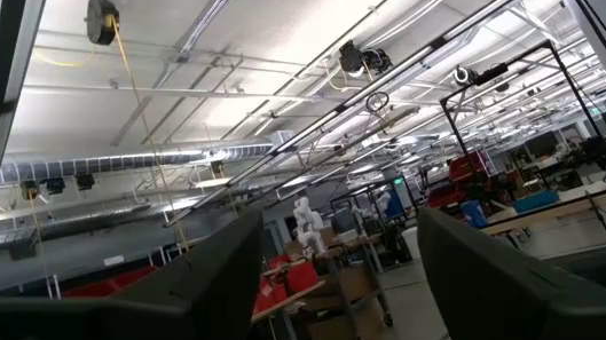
Query: Give me the range from the camera to the spot at pixel 52,121.
Result: About 11.8ft.
Query: Which lies at the greater depth: the spot at pixel 304,7 or the spot at pixel 30,148?
Result: The spot at pixel 30,148.
Query: How far does the camera sit from the spot at pixel 508,289?
Result: About 0.2ft.
Query: Checking: how far is the spot at pixel 300,334 from my camera right now?
Result: About 12.6ft.
